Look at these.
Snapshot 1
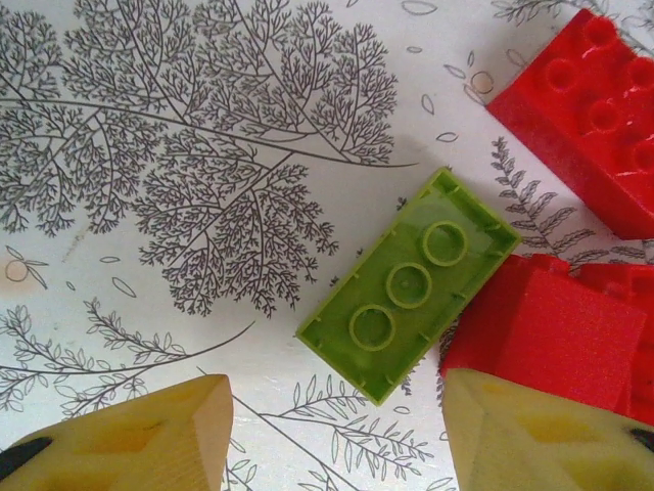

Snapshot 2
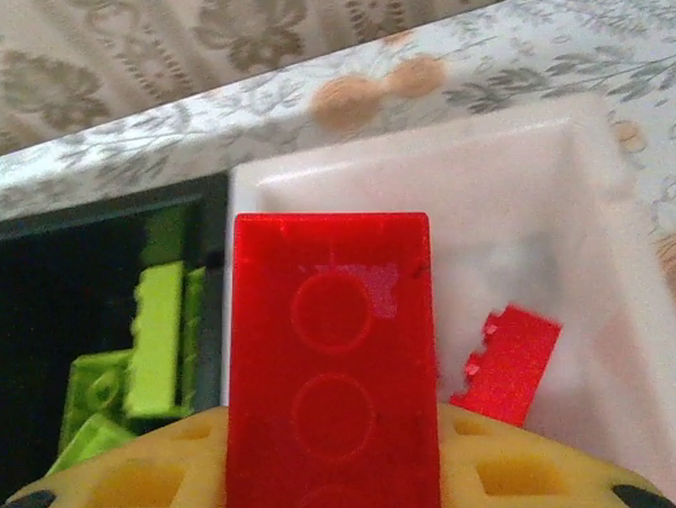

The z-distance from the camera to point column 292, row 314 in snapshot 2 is 79 millimeters.
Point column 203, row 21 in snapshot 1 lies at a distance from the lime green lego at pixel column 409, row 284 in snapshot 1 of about 106 millimeters.
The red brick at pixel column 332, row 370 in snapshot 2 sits 77 millimeters from the camera.
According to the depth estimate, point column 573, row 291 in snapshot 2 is 183 millimeters from the camera.
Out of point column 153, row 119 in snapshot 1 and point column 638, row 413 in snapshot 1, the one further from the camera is point column 153, row 119 in snapshot 1.
